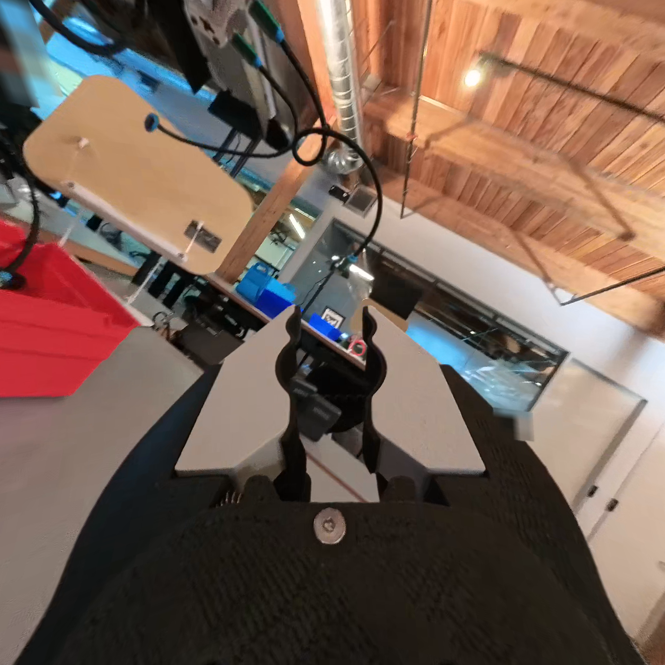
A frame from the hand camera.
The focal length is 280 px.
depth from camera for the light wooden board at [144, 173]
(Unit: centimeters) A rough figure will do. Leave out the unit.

54

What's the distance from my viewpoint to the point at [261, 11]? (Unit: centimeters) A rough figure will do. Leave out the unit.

25

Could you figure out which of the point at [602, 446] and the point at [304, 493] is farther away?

point at [602, 446]

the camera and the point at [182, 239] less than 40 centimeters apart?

no

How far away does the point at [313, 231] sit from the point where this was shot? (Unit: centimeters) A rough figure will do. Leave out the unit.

434

